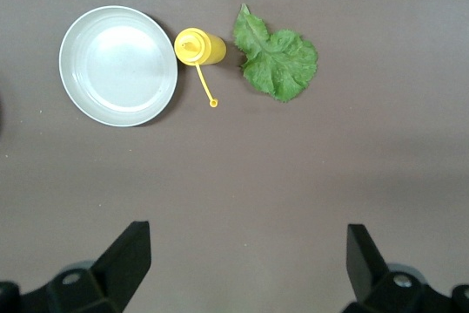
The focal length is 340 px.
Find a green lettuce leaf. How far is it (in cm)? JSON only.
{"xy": [280, 67], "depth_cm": 56.0}
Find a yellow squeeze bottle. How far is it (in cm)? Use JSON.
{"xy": [198, 48], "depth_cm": 42.5}
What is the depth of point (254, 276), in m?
0.635
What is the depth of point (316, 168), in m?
0.598
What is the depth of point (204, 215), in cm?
61.8
